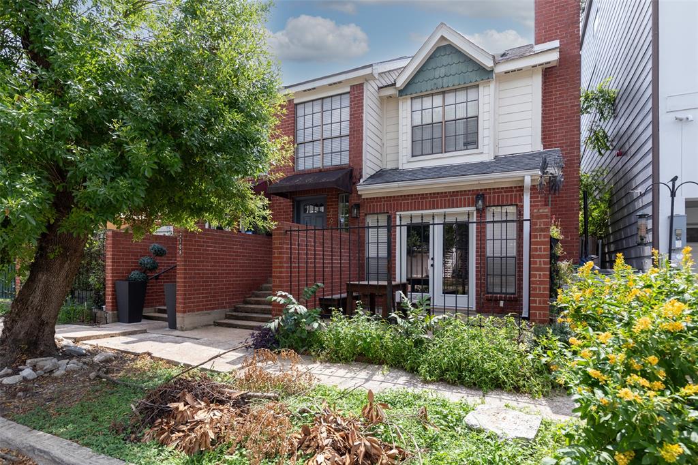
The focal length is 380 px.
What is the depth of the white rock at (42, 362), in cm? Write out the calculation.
Edges: (25, 363), (56, 360)
Actual size ≈ 37.5 cm
Size in pixels = √((56 - 25)² + (363 - 360)²) = 31 px
Depth = focal length · actual size / size in pixels = 380 · 37.5 / 31 = 459.7 cm
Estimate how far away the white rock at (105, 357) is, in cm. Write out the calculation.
Edges: (92, 359), (115, 355)
Actual size ≈ 30.1 cm
Size in pixels = √((115 - 92)² + (359 - 355)²) = 23 px
Depth = focal length · actual size / size in pixels = 380 · 30.1 / 23 = 497.3 cm
